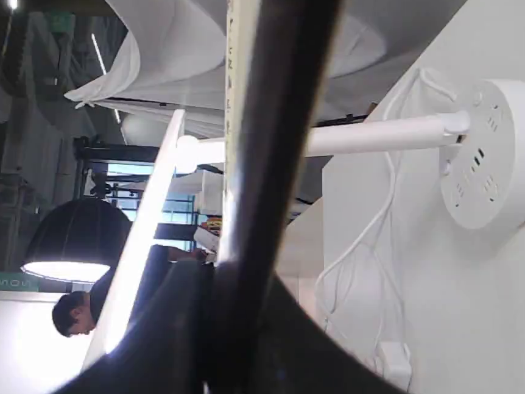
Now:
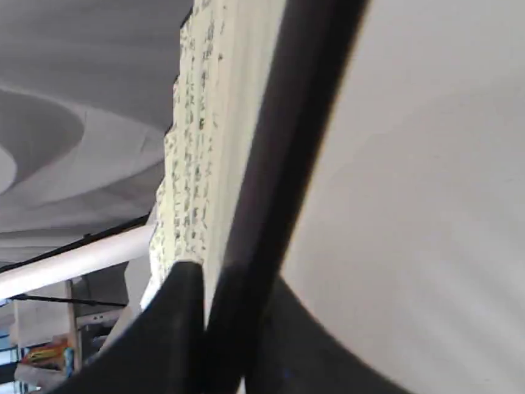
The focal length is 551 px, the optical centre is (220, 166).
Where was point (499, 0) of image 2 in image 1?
out of view
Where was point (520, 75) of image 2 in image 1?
out of view
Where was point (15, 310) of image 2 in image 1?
[203, 180]
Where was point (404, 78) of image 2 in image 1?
out of view
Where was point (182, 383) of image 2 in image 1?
on the gripper
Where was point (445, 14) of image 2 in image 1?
out of view
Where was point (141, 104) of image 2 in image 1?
out of view
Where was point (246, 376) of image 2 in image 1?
on the gripper
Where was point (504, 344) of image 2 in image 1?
out of view
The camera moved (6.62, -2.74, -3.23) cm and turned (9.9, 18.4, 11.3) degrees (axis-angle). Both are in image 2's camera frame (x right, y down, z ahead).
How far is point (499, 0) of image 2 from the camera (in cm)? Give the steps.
In image 1: out of view, so can't triangulate
Depth ≈ 27.8 cm
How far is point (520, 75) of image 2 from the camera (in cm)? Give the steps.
In image 1: out of view, so can't triangulate
Depth ≈ 27.0 cm
